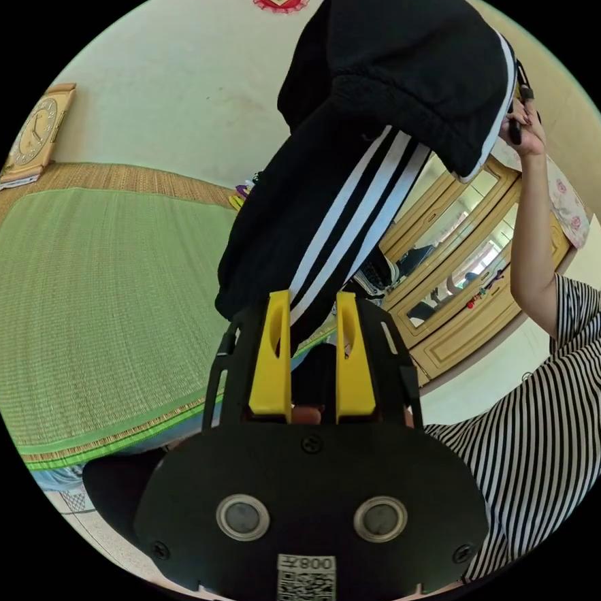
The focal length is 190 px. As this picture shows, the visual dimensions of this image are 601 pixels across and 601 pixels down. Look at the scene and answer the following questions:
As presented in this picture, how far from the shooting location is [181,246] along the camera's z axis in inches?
21.02

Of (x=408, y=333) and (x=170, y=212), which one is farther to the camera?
(x=408, y=333)

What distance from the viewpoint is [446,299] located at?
1348 millimetres

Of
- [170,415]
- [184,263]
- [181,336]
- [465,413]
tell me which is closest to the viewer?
[170,415]

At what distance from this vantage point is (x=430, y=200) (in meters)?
1.23

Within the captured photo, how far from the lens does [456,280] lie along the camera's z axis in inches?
50.64

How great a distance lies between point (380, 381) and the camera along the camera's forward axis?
0.07 m

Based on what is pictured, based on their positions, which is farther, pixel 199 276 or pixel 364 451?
pixel 199 276

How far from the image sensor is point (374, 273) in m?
1.15

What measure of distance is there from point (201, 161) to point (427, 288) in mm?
1878

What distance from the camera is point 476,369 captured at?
1.16 metres

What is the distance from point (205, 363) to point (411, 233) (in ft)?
5.55

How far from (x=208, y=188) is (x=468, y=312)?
6.842ft

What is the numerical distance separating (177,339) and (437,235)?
1895mm

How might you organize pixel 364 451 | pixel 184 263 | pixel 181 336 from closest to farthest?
pixel 364 451 < pixel 181 336 < pixel 184 263

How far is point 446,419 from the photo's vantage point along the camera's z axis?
1.39 meters

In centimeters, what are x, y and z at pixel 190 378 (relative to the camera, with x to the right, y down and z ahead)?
(-21.4, 14.9, 32.1)

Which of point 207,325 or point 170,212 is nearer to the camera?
point 207,325

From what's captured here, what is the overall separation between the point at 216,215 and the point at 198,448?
0.93 m

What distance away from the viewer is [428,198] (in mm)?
1238

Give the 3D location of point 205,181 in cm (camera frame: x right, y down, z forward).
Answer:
(-57.2, -70.3, 93.4)

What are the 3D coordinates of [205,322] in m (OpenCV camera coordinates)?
(-0.229, 0.053, 0.427)

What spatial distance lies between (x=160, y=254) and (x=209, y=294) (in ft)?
0.64
